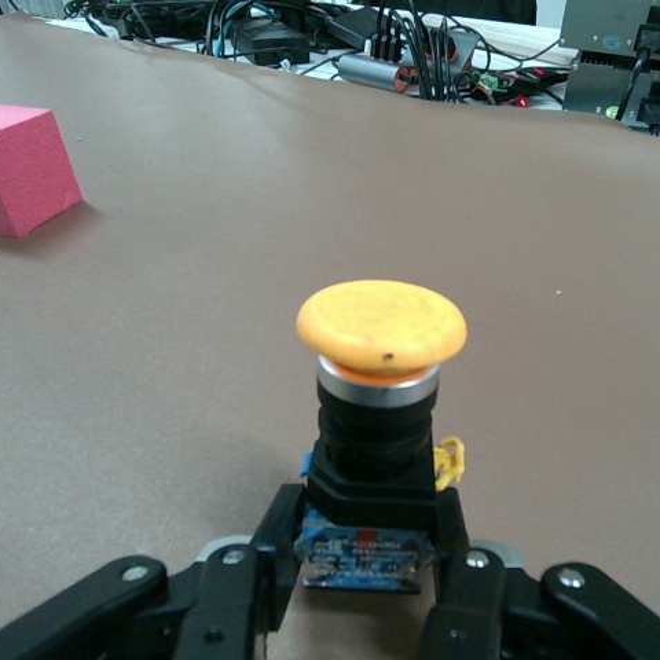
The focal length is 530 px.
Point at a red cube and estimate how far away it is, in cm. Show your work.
Pixel: (17, 182)
Edge pixels: (19, 107), (19, 235)
Size in pixels = 235 - 107 = 128 px
True size ≈ 7.7 cm
Depth = focal length * true size / size in pixels = 530 * 7.7 / 128 = 31.9 cm
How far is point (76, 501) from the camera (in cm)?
17.9
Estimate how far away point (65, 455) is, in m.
0.194
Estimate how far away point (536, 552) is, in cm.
17.0
